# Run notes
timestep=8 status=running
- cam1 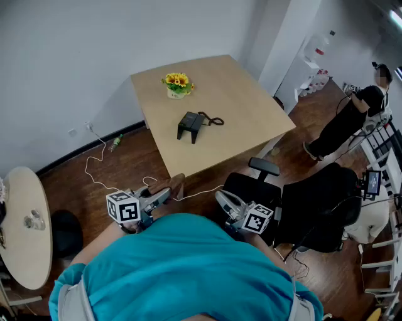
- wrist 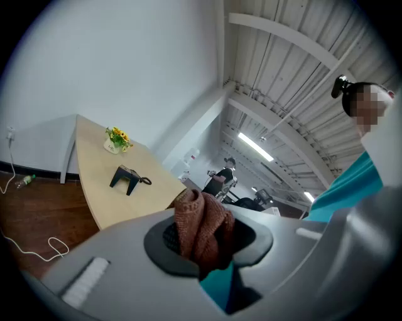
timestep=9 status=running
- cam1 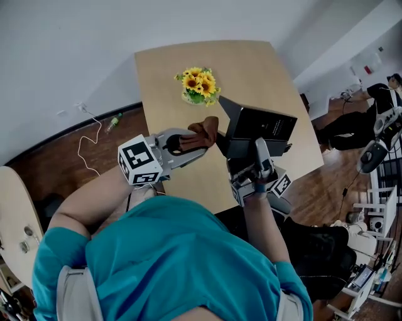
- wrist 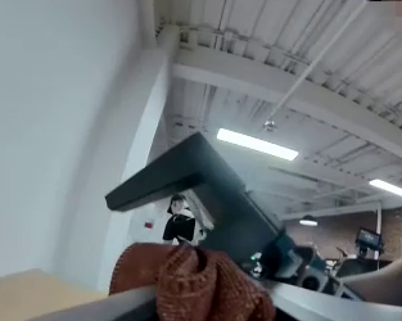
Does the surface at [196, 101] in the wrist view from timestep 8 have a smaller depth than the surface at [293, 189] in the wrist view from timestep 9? yes
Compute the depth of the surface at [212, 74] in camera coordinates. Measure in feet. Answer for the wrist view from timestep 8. 4.5ft
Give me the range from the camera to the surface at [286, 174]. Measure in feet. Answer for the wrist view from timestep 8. 10.8ft
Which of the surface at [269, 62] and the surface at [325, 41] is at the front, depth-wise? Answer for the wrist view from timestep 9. the surface at [325, 41]
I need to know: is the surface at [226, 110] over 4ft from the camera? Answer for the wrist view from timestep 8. yes
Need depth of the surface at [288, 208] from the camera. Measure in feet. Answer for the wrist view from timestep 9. 16.2ft
